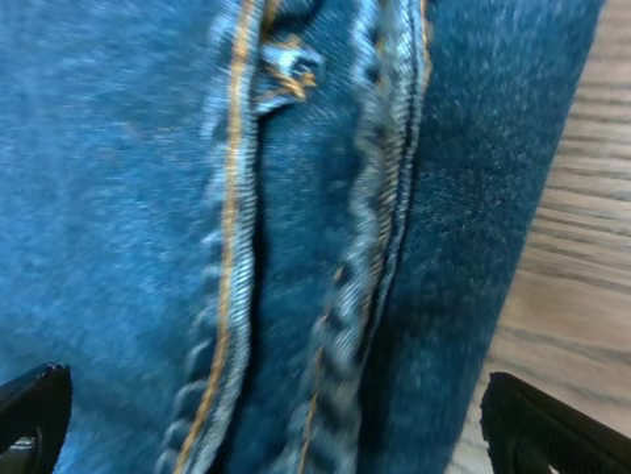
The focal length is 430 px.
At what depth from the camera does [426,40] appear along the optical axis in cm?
13.7

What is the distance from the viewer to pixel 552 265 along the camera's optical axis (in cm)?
12.7

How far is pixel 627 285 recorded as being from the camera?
119 millimetres

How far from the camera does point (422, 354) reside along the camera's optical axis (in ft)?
0.464

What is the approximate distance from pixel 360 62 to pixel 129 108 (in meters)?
0.115

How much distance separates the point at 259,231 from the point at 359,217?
0.041 metres

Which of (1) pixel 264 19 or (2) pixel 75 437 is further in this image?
(2) pixel 75 437

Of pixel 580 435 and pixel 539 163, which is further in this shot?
pixel 539 163

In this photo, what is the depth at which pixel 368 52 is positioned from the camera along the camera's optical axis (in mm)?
145

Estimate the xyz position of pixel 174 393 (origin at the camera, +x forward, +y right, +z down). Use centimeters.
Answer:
(18.0, -6.2, 6.8)

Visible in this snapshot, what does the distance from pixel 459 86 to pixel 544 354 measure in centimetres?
8.3

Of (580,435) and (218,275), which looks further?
(218,275)

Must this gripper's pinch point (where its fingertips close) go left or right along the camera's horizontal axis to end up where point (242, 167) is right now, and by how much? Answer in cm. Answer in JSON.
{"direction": "left", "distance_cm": 1.9}

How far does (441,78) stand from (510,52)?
2.0 centimetres

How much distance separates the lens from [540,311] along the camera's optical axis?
5.05 inches

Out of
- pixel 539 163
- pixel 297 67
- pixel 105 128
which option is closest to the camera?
pixel 539 163

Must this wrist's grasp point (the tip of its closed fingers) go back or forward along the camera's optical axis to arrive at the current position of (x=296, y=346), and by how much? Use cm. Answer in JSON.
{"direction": "forward", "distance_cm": 6.4}

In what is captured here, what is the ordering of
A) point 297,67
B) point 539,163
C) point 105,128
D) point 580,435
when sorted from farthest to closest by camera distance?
1. point 105,128
2. point 297,67
3. point 539,163
4. point 580,435

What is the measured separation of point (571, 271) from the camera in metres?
0.125

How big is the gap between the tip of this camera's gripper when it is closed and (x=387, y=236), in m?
0.068

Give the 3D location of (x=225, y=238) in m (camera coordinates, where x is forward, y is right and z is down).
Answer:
(0.170, -0.037, 0.001)

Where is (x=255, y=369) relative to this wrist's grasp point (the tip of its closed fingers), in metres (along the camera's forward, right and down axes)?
(0.071, -0.014, 0.018)

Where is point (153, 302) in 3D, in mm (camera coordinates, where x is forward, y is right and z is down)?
(186, -73, 29)

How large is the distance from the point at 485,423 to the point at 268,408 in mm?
89

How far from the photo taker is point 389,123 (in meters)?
0.141

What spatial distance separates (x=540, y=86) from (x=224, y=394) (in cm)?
15.2

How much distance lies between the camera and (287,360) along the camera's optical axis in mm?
160
